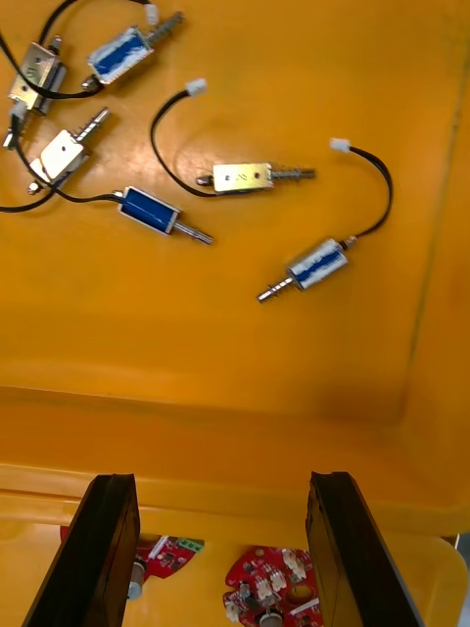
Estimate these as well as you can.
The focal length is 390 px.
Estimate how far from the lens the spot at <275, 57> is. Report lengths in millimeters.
198 mm.
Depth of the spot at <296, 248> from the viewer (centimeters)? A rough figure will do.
22 cm.
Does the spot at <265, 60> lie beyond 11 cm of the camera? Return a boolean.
True
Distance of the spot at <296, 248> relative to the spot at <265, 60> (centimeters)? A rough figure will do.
10 cm.
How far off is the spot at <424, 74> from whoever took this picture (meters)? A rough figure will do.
0.20 m.
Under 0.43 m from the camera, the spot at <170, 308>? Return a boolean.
True
